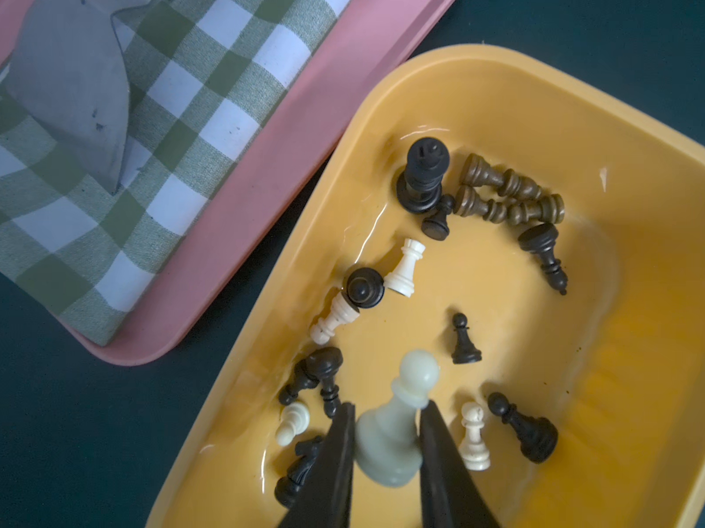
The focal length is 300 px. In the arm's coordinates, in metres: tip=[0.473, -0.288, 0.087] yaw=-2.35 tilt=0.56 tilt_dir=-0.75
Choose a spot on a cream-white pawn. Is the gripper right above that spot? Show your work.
Cream-white pawn: pixel (392, 438)
Going straight down, the gripper lands at: (386, 424)
Gap right in the image ≈ 0.003 m
Gap up in the image ≈ 0.001 m
Image right, in the arm's axes = (cos(yaw), sin(yaw)) = (cos(-2.35), sin(-2.35)) = (-0.703, -0.711)
Image up, in the arm's axes = (-sin(yaw), cos(yaw)) = (0.711, -0.703)
Move = gap right * image right + gap up * image up = 0.003 * (-0.703, -0.711) + 0.001 * (0.711, -0.703) = (-0.001, -0.003) m
Target = tip + move = (0.473, -0.288) + (-0.001, -0.003) = (0.472, -0.291) m
Distance to move = sqrt((-0.001)^2 + (-0.003)^2) = 0.003 m
Lined up (within 0.02 m)? 0.003 < 0.02, so yes
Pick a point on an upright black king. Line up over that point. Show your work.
Upright black king: pixel (425, 173)
Going straight down, the gripper lands at: (386, 424)
Gap right in the image ≈ 0.017 m
Gap up in the image ≈ 0.084 m
Image right, in the arm's axes = (cos(yaw), sin(yaw)) = (cos(-2.35), sin(-2.35)) = (-0.703, -0.711)
Image up, in the arm's axes = (-sin(yaw), cos(yaw)) = (0.711, -0.703)
Move = gap right * image right + gap up * image up = 0.017 * (-0.703, -0.711) + 0.084 * (0.711, -0.703) = (0.048, -0.071) m
Target = tip + move = (0.473, -0.288) + (0.048, -0.071) = (0.521, -0.359) m
Distance to move = sqrt(0.048^2 + (-0.071)^2) = 0.086 m
Lined up before moving (within 0.02 m)? 0.086 >= 0.02, so no
